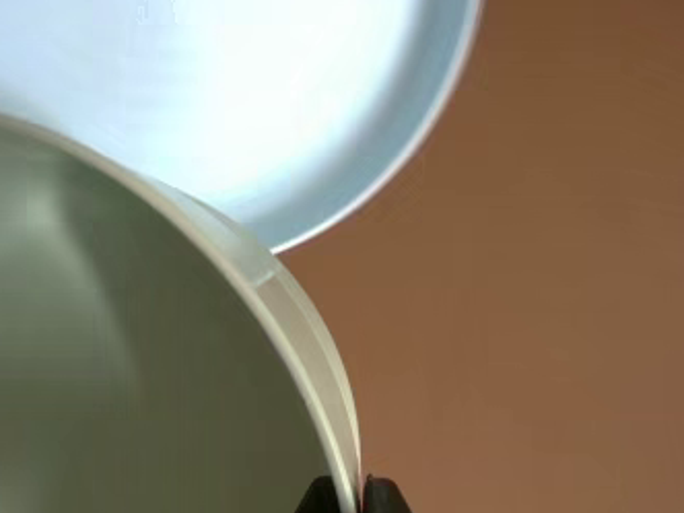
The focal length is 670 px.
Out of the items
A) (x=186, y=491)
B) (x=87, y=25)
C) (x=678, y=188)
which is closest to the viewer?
(x=186, y=491)

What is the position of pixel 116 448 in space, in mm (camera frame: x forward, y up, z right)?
(141, -40, -48)

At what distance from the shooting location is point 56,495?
14.3 centimetres

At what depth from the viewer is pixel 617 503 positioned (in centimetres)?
51.0

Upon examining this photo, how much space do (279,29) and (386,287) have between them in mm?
324

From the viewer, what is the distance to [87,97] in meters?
0.201

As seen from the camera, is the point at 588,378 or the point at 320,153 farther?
the point at 588,378

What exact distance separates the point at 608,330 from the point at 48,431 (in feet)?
1.472

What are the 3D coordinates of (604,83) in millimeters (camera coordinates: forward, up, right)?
(492, 128, 194)

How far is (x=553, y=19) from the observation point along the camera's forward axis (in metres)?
0.491

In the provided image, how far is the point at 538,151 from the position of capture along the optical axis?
49.9 centimetres

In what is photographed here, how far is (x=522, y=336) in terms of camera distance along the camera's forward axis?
0.510m

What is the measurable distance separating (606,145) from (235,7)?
1.207 ft

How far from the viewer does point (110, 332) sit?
136 mm

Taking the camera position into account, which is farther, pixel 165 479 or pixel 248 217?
pixel 248 217

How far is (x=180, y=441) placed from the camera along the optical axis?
137 mm

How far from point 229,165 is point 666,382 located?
424 millimetres

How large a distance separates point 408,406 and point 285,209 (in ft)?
1.128

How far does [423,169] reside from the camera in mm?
507

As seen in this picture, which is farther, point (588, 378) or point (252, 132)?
point (588, 378)

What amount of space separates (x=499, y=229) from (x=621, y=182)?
0.096 metres

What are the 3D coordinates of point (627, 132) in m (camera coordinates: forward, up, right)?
(0.493, 0.092, 0.212)

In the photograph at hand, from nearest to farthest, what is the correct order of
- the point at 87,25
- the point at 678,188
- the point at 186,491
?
the point at 186,491, the point at 87,25, the point at 678,188
